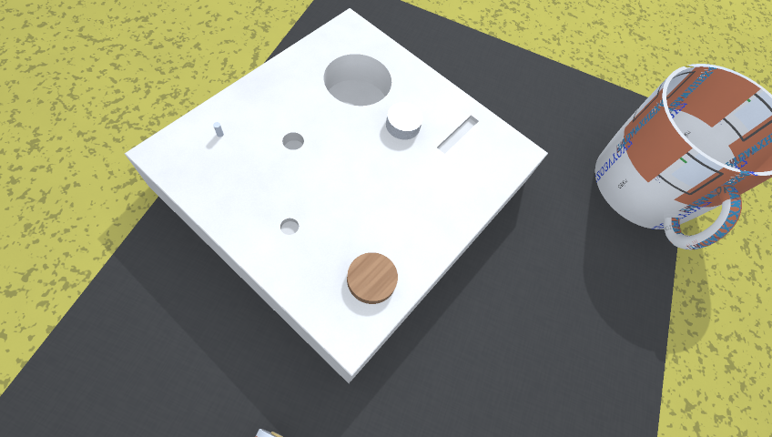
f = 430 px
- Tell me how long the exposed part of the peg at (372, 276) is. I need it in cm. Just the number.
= 0.7
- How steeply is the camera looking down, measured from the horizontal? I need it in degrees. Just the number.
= 63
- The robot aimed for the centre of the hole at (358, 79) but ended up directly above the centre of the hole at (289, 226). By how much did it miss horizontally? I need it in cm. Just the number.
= 13.0
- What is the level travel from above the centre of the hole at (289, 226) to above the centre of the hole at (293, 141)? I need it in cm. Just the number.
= 6.4
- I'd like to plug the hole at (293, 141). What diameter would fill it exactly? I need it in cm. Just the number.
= 1.4
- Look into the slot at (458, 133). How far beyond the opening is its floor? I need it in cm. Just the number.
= 0.4
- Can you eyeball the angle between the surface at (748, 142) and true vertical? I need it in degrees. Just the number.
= 1
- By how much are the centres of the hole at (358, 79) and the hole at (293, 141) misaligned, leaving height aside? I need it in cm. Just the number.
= 7.4
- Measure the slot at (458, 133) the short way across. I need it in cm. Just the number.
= 0.8
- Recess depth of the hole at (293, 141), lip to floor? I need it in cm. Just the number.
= 0.9
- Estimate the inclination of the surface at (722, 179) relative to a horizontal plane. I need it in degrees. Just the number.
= 90
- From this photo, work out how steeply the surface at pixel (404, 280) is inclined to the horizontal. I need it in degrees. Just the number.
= 0
